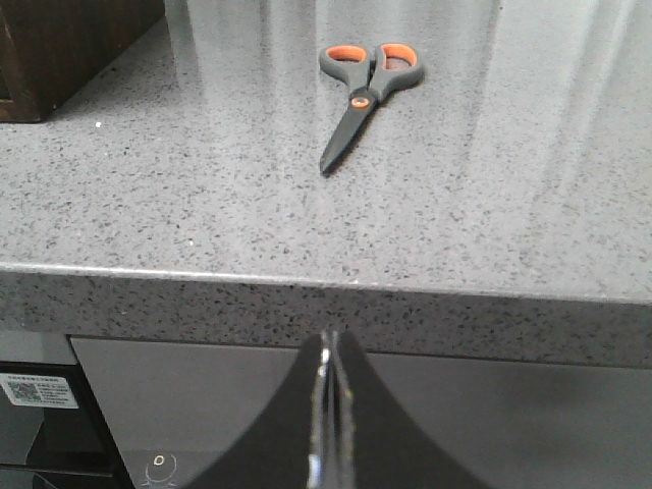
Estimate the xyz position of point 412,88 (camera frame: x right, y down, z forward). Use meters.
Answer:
(0.059, -0.105, 0.359)

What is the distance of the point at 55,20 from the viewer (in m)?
0.312

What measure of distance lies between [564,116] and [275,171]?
7.61 inches

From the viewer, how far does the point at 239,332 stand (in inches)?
8.53

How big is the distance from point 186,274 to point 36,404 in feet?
0.567

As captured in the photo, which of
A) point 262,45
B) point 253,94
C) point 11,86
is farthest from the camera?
point 262,45

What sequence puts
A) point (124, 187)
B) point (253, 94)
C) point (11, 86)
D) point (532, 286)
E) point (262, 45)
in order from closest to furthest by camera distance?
1. point (532, 286)
2. point (124, 187)
3. point (11, 86)
4. point (253, 94)
5. point (262, 45)

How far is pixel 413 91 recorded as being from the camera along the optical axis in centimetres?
35.6

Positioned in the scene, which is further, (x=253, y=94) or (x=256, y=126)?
(x=253, y=94)

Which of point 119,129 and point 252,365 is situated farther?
point 119,129

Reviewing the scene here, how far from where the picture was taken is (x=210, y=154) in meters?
0.279

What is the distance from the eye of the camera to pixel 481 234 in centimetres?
22.3

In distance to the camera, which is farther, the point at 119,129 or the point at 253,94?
the point at 253,94

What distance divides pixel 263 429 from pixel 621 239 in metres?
0.203

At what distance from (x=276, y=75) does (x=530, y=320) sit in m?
0.263

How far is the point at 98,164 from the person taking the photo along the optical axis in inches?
10.56

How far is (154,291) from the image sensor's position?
0.676 ft

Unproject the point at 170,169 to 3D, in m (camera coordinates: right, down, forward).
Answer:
(-0.085, -0.034, 0.266)

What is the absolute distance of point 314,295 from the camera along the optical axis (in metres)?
0.201

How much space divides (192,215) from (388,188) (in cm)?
9.7

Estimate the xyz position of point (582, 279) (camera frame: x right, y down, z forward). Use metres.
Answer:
(0.101, 0.018, 0.201)

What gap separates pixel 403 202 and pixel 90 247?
14.3 centimetres

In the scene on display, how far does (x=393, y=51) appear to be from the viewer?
0.406 m
